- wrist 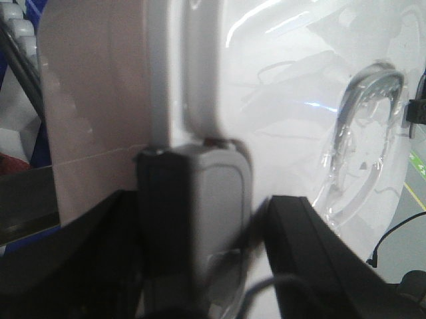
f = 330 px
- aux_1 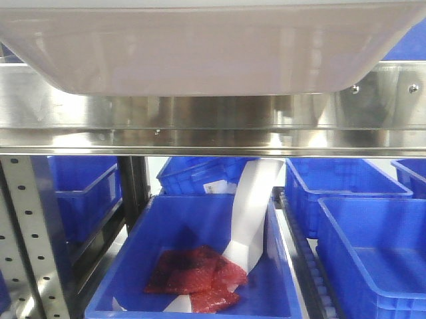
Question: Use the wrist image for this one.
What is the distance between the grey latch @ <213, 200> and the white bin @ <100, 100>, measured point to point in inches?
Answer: 1.9 inches

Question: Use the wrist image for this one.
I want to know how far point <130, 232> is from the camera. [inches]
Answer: 3.5 inches

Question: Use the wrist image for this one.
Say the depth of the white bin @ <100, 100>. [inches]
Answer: 4.1 inches

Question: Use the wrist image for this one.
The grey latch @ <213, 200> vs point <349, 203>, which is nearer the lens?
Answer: The grey latch @ <213, 200>

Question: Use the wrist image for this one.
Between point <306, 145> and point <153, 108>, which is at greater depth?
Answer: Point <306, 145>

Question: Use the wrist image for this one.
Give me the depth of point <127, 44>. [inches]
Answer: 3.6 inches

